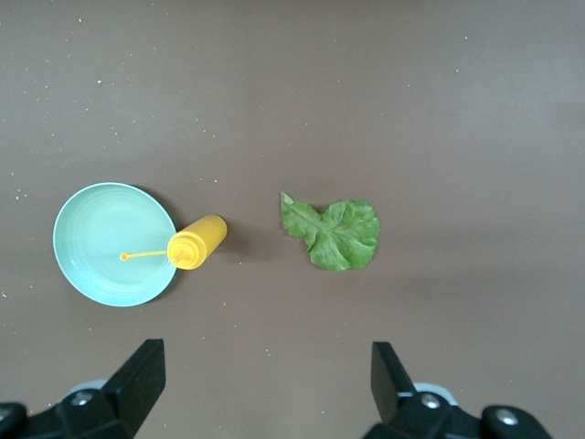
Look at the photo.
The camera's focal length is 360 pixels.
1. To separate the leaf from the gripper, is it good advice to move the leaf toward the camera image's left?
no
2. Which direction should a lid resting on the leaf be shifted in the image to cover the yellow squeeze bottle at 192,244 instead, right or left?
left
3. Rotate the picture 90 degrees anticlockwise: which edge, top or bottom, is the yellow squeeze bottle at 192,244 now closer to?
bottom
